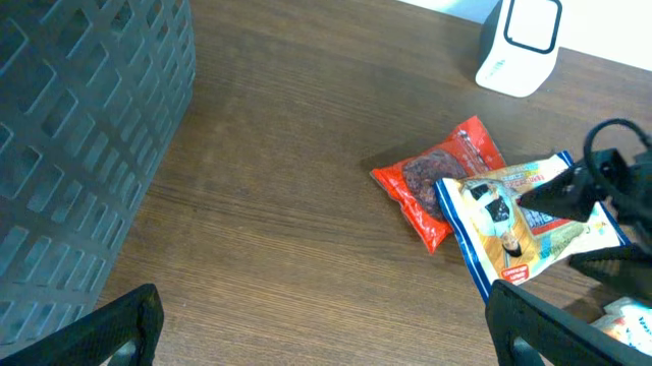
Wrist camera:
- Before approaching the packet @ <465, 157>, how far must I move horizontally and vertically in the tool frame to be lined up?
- The alignment correction needed for the packet @ <465, 157> in the gripper's frame is 6.6in to the right and 3.0in down.
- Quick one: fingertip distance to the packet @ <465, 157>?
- The distance from the fingertips to the packet @ <465, 157> is 14.0in.
